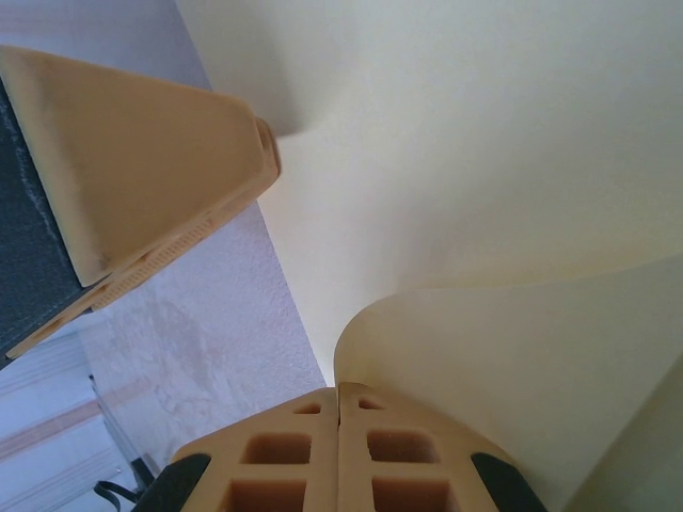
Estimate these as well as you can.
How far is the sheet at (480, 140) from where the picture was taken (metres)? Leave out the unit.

0.062

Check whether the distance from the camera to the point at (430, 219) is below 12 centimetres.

yep

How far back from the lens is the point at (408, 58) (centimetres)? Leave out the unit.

6.7

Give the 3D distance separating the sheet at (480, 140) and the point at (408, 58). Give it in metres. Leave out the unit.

0.018

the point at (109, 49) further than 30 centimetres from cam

nope

